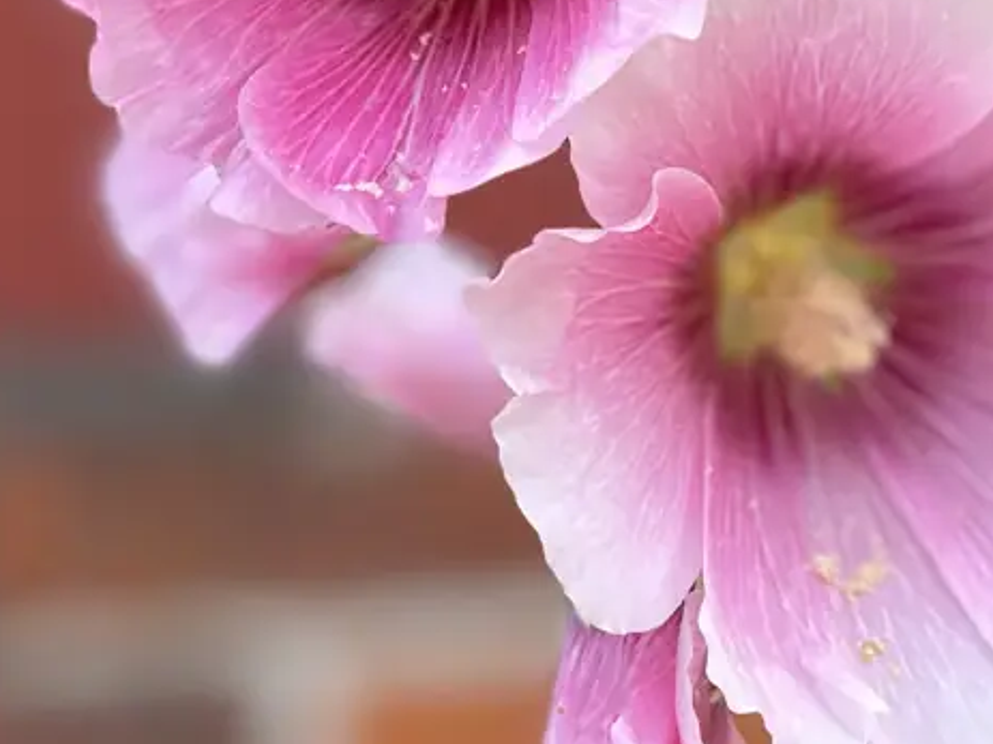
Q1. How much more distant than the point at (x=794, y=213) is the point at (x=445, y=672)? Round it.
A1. That's about 55 centimeters.

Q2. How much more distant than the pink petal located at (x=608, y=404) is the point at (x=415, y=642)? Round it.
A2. That's about 59 centimeters.

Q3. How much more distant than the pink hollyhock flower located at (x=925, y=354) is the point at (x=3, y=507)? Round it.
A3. That's about 53 centimeters.

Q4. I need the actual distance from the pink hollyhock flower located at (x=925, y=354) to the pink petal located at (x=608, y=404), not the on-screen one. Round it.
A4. It's about 6 centimeters.

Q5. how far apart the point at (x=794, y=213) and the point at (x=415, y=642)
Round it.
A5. Roughly 58 centimeters.

